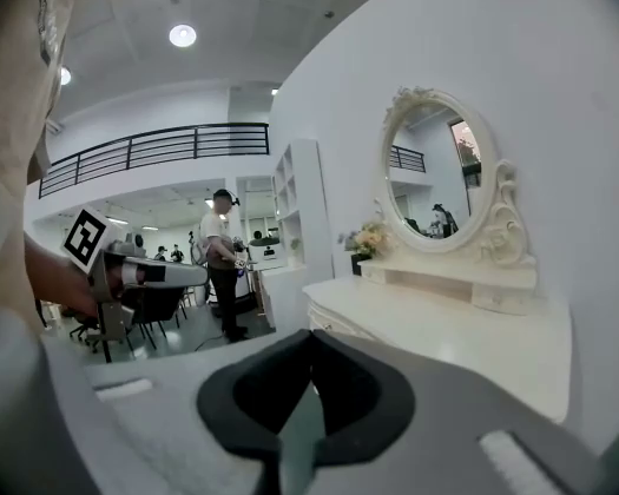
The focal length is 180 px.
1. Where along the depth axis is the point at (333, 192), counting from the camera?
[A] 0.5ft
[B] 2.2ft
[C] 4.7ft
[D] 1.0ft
[C]
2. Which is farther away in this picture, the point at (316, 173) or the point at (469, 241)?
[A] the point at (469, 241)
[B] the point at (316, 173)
[B]
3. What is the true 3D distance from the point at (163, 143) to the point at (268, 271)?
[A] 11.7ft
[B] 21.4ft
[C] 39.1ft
[A]
